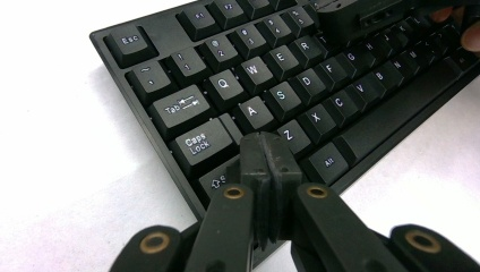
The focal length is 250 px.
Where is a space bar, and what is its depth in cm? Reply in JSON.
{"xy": [363, 136], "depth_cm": 13.0}
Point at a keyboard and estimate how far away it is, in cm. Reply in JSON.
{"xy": [229, 69], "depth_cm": 12.5}
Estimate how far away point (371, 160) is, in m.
0.130
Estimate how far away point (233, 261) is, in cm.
4.6
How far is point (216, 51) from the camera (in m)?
0.124
